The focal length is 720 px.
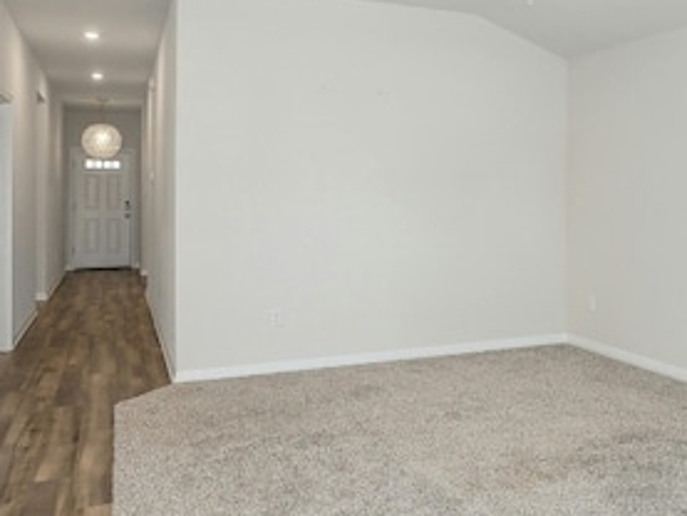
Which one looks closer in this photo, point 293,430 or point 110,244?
point 293,430

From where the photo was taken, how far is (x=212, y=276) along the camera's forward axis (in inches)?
202

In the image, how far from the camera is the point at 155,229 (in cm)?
760

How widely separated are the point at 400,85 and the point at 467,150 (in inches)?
29.1

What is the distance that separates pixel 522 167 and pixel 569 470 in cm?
323

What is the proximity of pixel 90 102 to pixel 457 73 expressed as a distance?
7.85m

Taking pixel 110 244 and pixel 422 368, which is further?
pixel 110 244

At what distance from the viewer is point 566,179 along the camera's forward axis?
5.95 meters

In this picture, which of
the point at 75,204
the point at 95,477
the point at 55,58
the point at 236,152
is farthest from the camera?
the point at 75,204

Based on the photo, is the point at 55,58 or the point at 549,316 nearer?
the point at 549,316

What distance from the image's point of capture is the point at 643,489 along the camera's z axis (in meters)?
2.88

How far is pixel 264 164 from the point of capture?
5212 mm

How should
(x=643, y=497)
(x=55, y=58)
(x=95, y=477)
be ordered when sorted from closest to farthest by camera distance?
1. (x=643, y=497)
2. (x=95, y=477)
3. (x=55, y=58)

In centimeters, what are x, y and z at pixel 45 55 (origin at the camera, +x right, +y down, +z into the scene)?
(-297, -207, 801)

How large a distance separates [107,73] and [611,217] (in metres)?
6.28

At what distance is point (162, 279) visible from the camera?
6258 millimetres

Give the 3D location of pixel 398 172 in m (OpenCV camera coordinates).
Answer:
(0.44, -0.65, 5.52)

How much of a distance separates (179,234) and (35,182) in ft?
13.2

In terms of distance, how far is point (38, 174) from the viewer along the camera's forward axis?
339 inches

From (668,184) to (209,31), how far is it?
3329 mm

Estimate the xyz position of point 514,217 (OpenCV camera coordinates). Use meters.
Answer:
(1.43, -0.34, 5.84)

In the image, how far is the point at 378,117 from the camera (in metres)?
5.45

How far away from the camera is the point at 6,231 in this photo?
6.32 meters
